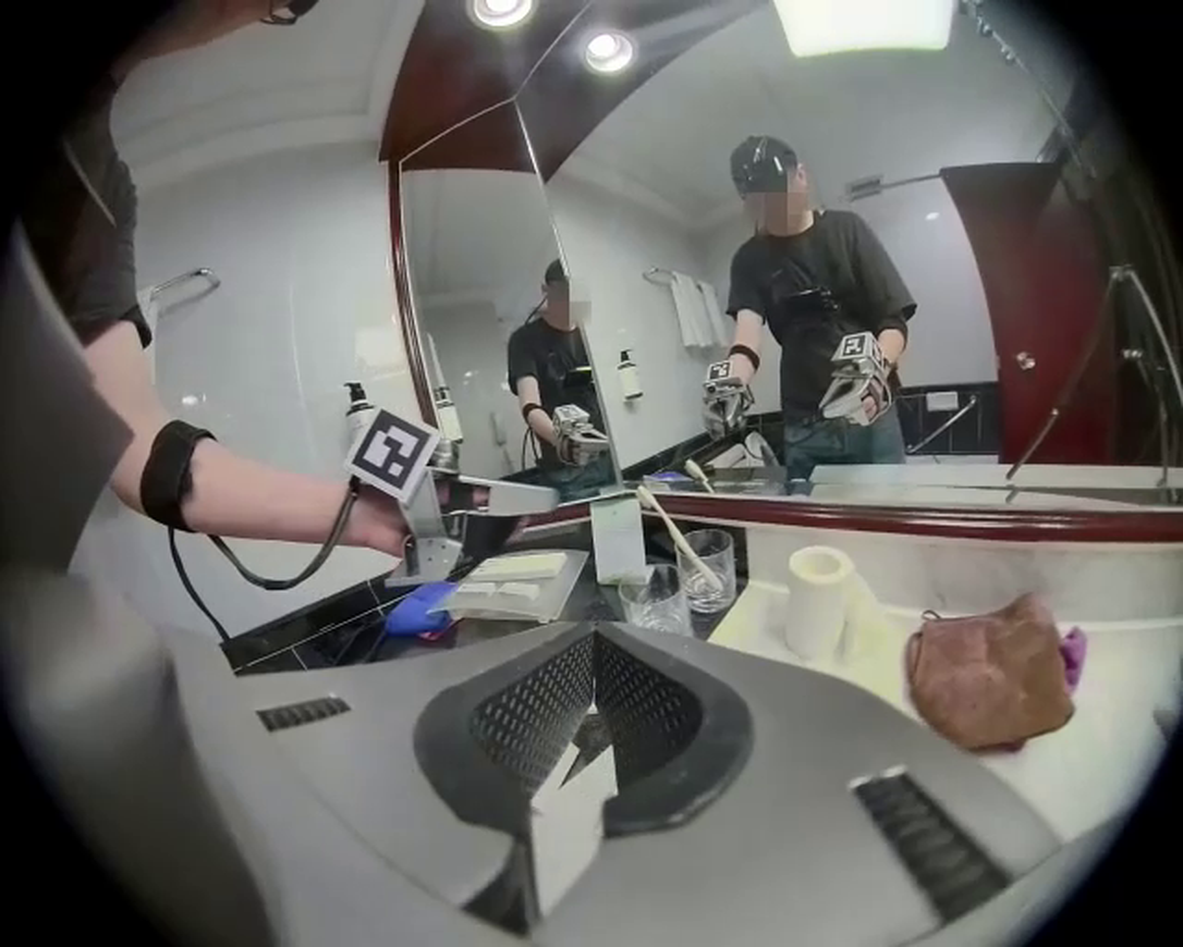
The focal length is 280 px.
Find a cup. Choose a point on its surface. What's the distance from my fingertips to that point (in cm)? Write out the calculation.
Where the fingertips would meet: pixel (577, 610), depth: about 10.7 cm
Cup: pixel (671, 616), depth: about 28.8 cm
Ahead = object depth - fingertip depth = 28.8 - 10.7 = 18.1 cm
Right of the fingertips: about 9.3 cm
Down from the fingertips: about 10.0 cm
Straight-line distance = sqrt(ahead^2 + right^2 + down^2) = sqrt(18.1^2 + 9.3^2 + 10.0^2) = 22.7 cm
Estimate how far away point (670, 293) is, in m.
1.144
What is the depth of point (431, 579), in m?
0.227
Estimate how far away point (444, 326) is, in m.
1.536
